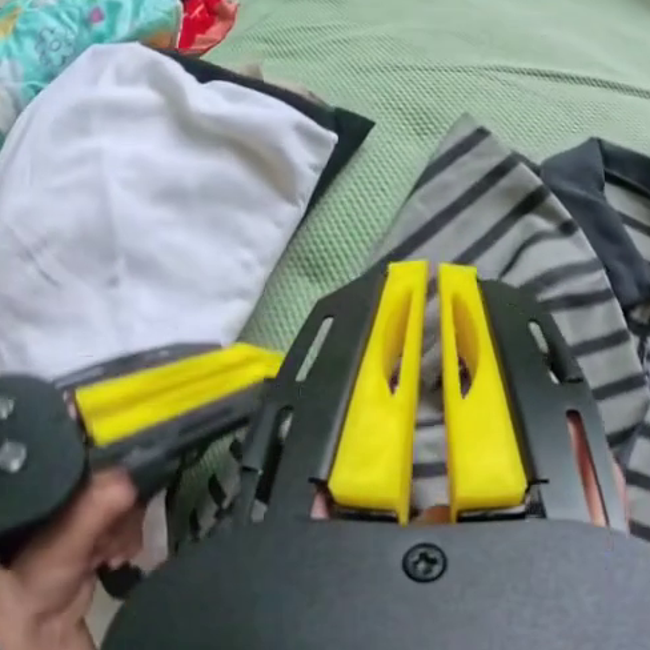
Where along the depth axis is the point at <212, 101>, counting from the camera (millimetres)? The point at <212, 101> sits about 234 millimetres away.
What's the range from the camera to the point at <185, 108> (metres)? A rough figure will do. About 0.23 metres.
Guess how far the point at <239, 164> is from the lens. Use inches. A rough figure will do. About 9 inches from the camera.
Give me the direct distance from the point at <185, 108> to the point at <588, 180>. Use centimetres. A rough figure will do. ~31 centimetres
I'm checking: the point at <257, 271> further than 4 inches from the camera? yep
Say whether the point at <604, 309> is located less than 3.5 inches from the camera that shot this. nope
